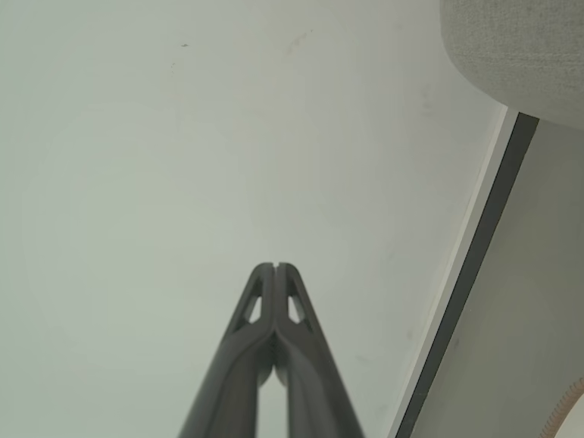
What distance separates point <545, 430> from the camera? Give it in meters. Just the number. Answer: 0.404
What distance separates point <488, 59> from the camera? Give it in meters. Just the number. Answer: 0.298
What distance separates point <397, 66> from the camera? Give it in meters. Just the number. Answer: 0.609
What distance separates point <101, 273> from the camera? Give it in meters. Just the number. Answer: 0.689
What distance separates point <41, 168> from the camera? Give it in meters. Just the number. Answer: 0.603
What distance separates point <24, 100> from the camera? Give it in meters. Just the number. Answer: 0.560
